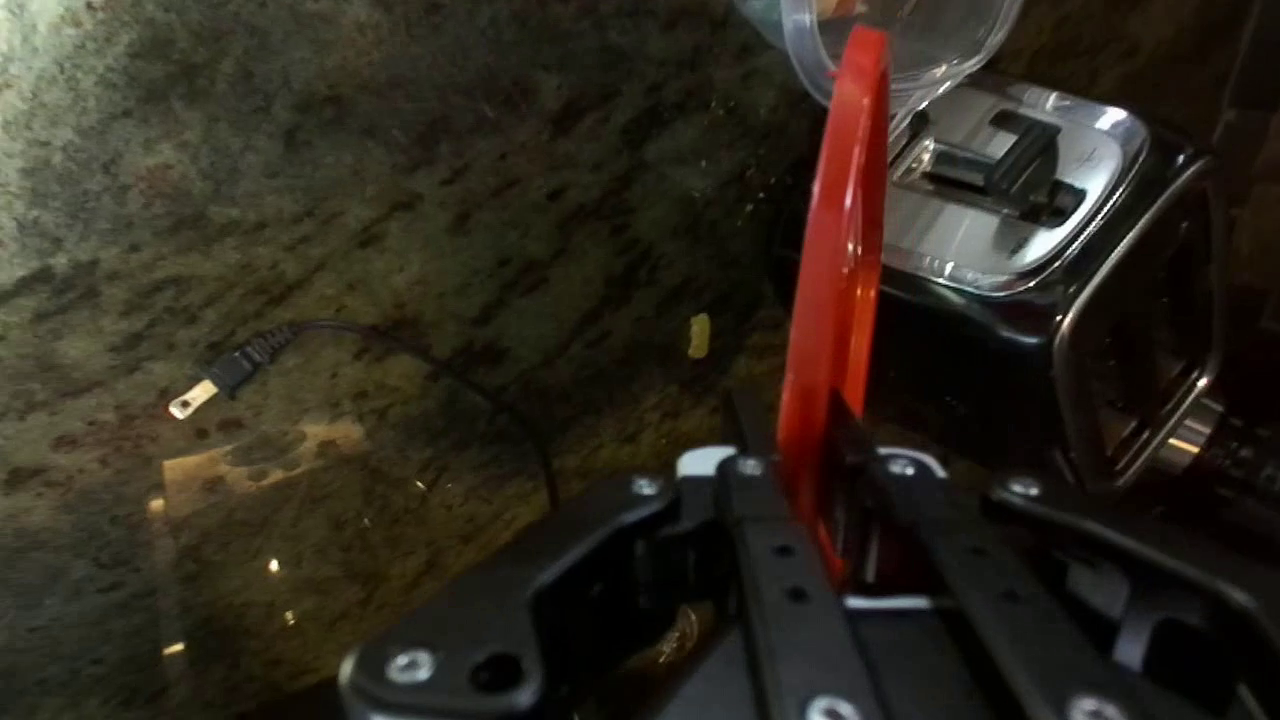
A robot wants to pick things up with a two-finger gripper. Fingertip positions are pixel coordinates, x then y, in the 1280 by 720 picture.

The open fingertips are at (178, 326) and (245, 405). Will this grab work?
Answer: Yes

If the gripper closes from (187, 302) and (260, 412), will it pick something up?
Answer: Yes

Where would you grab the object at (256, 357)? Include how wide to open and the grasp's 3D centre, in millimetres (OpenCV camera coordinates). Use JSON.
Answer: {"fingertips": [[211, 324], [253, 387]], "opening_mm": 34, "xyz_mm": [-174, -3, 311]}

